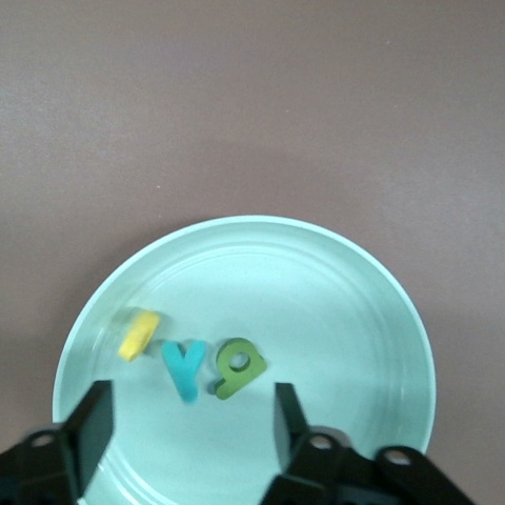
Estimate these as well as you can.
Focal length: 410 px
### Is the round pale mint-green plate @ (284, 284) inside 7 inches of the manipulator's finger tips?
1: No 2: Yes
2

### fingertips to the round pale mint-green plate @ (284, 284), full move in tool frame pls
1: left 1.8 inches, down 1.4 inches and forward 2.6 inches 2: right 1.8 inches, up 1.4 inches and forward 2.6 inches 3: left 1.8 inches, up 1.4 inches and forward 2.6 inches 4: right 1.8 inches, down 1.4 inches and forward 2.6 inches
2

